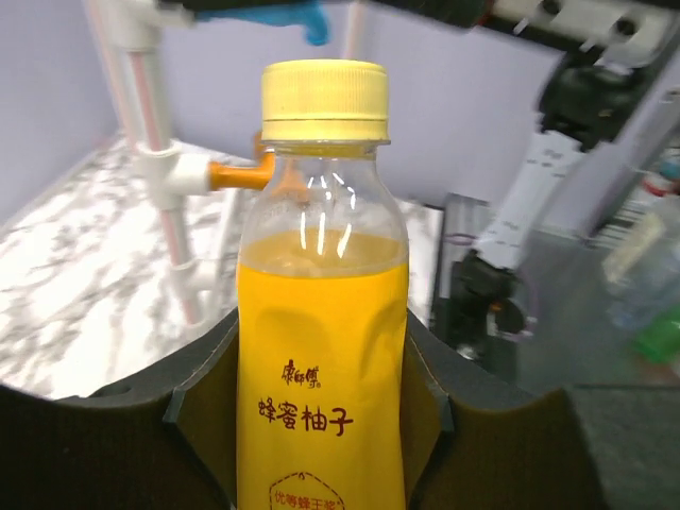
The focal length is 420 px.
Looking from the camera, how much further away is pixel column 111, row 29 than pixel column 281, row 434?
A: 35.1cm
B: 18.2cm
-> B: 18.2cm
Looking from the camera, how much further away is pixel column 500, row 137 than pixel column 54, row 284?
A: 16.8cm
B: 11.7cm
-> A: 16.8cm
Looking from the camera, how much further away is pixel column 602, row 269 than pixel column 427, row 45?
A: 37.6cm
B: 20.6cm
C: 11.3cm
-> C: 11.3cm
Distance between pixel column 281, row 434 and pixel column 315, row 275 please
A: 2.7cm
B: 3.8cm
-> B: 3.8cm
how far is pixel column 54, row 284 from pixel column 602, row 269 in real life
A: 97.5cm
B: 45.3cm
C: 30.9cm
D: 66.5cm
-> A: 97.5cm
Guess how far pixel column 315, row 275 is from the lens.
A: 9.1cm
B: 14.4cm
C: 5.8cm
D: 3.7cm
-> A: 9.1cm
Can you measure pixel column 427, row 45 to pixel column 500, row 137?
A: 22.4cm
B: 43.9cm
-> A: 22.4cm
